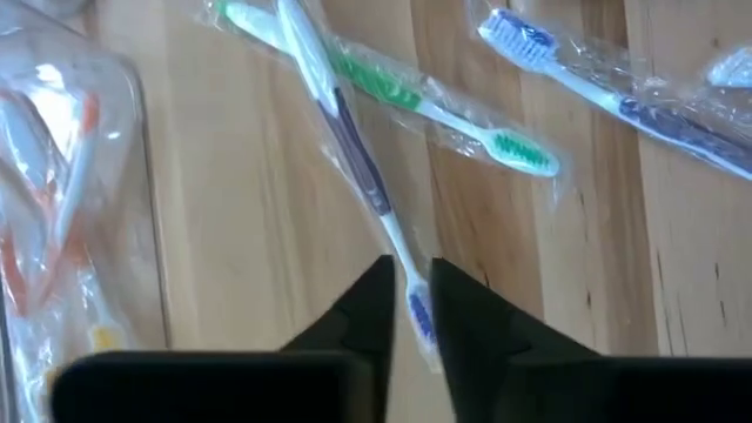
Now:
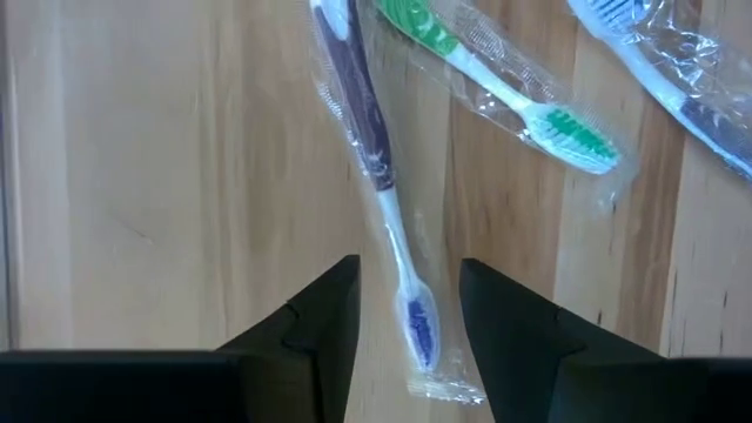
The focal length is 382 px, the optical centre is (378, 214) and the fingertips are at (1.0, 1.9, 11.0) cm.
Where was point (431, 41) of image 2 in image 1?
[402, 102]
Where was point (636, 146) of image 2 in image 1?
[590, 146]
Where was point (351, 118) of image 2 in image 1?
[352, 166]
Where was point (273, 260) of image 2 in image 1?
[317, 276]
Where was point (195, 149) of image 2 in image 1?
[259, 205]
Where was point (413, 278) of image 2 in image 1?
[415, 278]
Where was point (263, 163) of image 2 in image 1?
[301, 208]
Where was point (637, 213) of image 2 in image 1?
[605, 201]
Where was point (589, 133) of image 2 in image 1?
[525, 148]
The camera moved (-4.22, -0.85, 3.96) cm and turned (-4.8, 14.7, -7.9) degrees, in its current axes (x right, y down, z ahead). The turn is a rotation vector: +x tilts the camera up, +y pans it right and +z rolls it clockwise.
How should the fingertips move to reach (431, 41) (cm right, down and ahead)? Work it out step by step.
Match in image 1: (402, 102)
Lens distortion: small
Corrected for the turn = (402, 102) rotated by (4.8, -14.7, 7.9) degrees = (321, 62)
Disparity in x = 321 − 431 = -110 px
Pixels from centre = 321 − 378 = -57 px
Depth = (focal length × move right − pixels from centre × move ahead) ÷ disparity = (382 × (-4.22) − (-57) × 3.96) ÷ (-110) = (-1612.04 − (-225.72)) ÷ (-110) = -1386.32 ÷ (-110) = 12.6 cm
Right of the camera = (x − centre x) × depth ÷ focal length = (431 − 378) × 12.6 ÷ 382 = 1.7 cm
Down from the camera = (y − centre y) × depth ÷ focal length = (41 − 214) × 12.6 ÷ 382 = -5.7 cm
From the fingertips = (right, down, depth) − fingertips = (1.7, -5.7, 12.6) − (1.0, 1.9, 11.0) = (0.7, -7.6, 1.6) cm
Between the fingers? no
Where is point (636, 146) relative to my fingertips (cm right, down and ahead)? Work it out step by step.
Match in image 1: (590, 146)
Lens distortion: small
Corrected for the turn = (590, 146) rotated by (4.8, -14.7, 7.9) degrees = (486, 142)
Disparity in x = 486 − 636 = -150 px
Pixels from centre = 486 − 378 = 108 px
Depth = (focal length × move right − pixels from centre × move ahead) ÷ disparity = (382 × (-4.22) − 108 × 3.96) ÷ (-150) = (-1612.04 − 427.68) ÷ (-150) = -2039.72 ÷ (-150) = 13.6 cm
Right of the camera = (x − centre x) × depth ÷ focal length = (636 − 378) × 13.6 ÷ 382 = 9.2 cm
Down from the camera = (y − centre y) × depth ÷ focal length = (146 − 214) × 13.6 ÷ 382 = -2.4 cm
From the fingertips = (right, down, depth) − fingertips = (9.2, -2.4, 13.6) − (1.0, 1.9, 11.0) = (8.2, -4.3, 2.6) cm
Between the fingers? no
